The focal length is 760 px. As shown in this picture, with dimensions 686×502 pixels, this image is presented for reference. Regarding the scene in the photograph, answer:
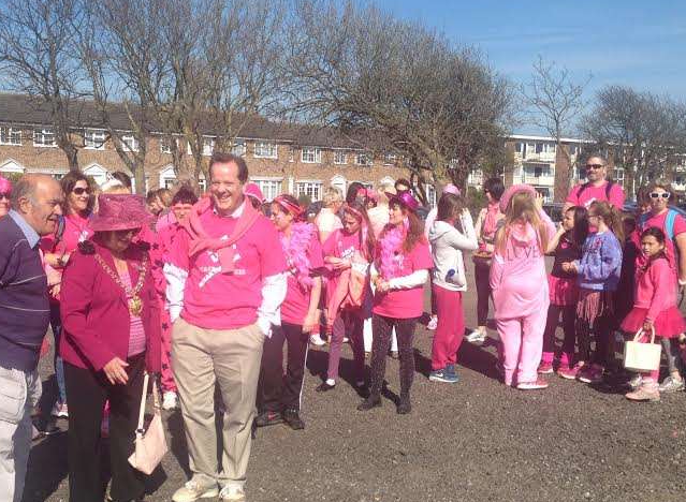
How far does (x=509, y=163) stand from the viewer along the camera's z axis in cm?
3535

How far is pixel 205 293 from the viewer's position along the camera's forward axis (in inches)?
175

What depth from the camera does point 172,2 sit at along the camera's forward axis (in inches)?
1015

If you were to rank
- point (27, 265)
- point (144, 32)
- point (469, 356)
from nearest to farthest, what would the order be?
point (27, 265) → point (469, 356) → point (144, 32)

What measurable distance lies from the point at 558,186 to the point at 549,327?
4894 cm

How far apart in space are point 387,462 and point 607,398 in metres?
2.94

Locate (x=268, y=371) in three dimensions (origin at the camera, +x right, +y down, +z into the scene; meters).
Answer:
(-0.62, 1.01, 6.30)

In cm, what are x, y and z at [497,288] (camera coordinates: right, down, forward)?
(154, 37, 768)

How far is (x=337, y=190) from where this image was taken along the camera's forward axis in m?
8.84

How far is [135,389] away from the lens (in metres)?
4.33

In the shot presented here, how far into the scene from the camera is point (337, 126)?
96.1ft

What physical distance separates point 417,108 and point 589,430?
2388 centimetres

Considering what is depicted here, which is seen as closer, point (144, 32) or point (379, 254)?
point (379, 254)

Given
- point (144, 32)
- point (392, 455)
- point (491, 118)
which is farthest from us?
point (491, 118)

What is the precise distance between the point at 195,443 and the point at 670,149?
5358 cm

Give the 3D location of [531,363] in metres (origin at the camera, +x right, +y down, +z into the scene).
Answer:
(1.88, 1.12, 7.67)

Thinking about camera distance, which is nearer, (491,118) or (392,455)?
(392,455)

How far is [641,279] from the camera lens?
24.4 ft

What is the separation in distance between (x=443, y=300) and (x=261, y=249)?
3.62 m

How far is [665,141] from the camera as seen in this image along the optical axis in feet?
171

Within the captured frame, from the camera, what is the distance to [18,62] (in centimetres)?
2692

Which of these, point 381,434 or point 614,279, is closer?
point 381,434

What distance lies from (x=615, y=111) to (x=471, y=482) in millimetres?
50985
